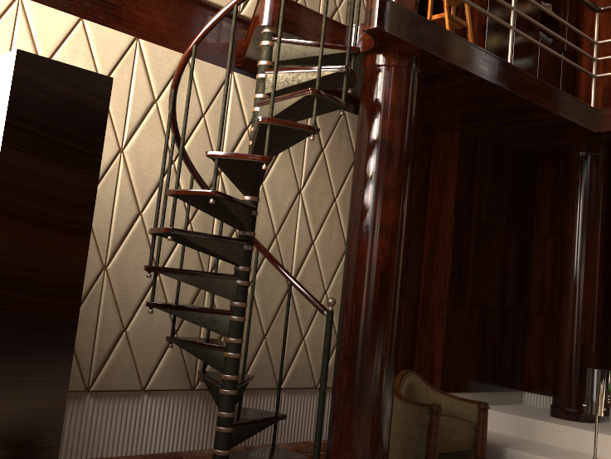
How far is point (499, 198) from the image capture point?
216 inches

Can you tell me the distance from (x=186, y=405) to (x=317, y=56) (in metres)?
1.95

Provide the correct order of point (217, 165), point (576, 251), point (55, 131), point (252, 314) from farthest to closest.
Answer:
point (576, 251) → point (252, 314) → point (217, 165) → point (55, 131)

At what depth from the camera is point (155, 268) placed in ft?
11.0

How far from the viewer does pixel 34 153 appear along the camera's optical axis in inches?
84.6

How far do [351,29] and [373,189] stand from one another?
79cm

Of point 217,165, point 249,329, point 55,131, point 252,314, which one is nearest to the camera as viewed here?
point 55,131

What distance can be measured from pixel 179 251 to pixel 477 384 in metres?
2.56

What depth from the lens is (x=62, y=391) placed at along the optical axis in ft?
7.27

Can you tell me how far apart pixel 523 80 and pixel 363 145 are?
3.97 feet

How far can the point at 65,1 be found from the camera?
141 inches

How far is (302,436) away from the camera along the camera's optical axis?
4526mm

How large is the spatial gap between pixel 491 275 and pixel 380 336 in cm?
211

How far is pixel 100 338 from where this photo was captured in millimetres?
3611

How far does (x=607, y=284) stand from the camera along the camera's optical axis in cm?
533

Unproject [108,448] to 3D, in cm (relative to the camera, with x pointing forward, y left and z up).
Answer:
(367, 96, -107)

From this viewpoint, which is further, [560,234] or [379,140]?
[560,234]

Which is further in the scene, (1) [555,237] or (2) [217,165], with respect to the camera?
(1) [555,237]

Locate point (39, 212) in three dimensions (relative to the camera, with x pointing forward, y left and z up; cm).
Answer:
(216, 78, 5)

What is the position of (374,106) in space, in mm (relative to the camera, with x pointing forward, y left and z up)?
(3705, -350, 624)

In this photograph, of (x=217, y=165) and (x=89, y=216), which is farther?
(x=217, y=165)

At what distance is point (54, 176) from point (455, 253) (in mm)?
3454

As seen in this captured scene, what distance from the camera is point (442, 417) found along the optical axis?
4.39 metres
